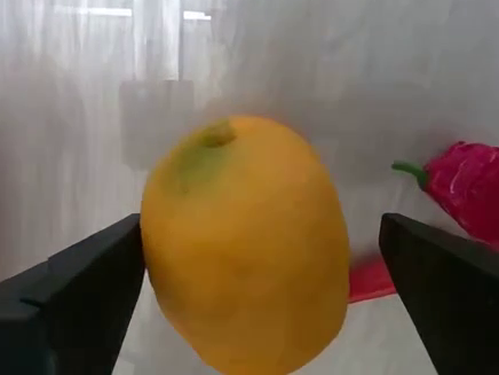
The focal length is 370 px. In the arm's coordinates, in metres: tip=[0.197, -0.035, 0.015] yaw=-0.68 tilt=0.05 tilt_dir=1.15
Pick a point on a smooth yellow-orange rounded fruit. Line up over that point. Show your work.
Smooth yellow-orange rounded fruit: pixel (246, 243)
Where the gripper would land: (266, 237)
Error right in the picture ≈ -0.007 m
Error up in the picture ≈ 0.011 m
Picture right, in the arm's axes = (cos(yaw), sin(yaw)) = (cos(-0.68), sin(-0.68)) = (0.778, -0.629)
Picture up, in the arm's axes = (-sin(yaw), cos(yaw)) = (0.629, 0.778)
Move = error right · picture right + error up · picture up = -0.007 · (0.778, -0.629) + 0.011 · (0.629, 0.778) = (0.001, 0.013) m
New position = tip + move = (0.197, -0.035) + (0.001, 0.013) = (0.198, -0.022) m
Length of the move = √(0.001² + 0.013²) = 0.013 m
Lined up already (within 0.02 m)? 0.013 < 0.02, so yes
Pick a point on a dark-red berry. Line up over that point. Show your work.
Dark-red berry: pixel (482, 189)
Where the gripper would land: (266, 237)
Error right in the picture ≈ 0.062 m
Error up in the picture ≈ 0.014 m
Picture right, in the arm's axes = (cos(yaw), sin(yaw)) = (cos(-0.68), sin(-0.68)) = (0.778, -0.629)
Picture up, in the arm's axes = (-sin(yaw), cos(yaw)) = (0.629, 0.778)
Move = error right · picture right + error up · picture up = 0.062 · (0.778, -0.629) + 0.014 · (0.629, 0.778) = (0.057, -0.028) m
New position = tip + move = (0.197, -0.035) + (0.057, -0.028) = (0.254, -0.063) m
Length of the move = √(0.057² + (-0.028)²) = 0.064 m
Lined up already (within 0.02 m)? 0.064 ≥ 0.02, so no
